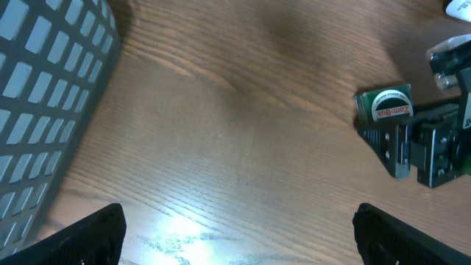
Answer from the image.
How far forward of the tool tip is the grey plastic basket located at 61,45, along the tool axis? 14.0 cm.
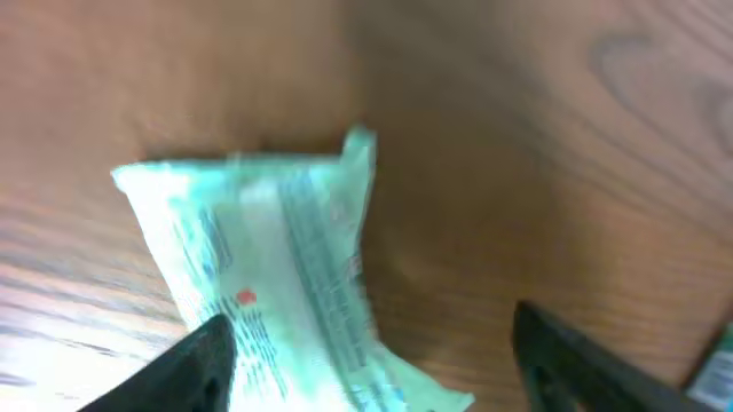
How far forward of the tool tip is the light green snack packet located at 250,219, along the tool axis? 3.9 cm.
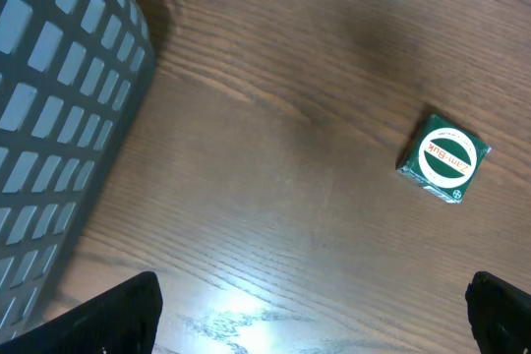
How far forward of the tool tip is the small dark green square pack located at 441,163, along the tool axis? 20.3 cm.
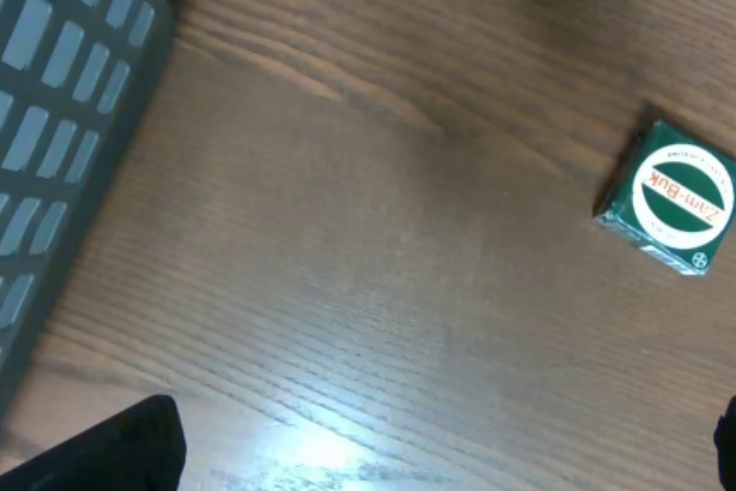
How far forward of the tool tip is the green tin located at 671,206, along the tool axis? 20.1 cm.
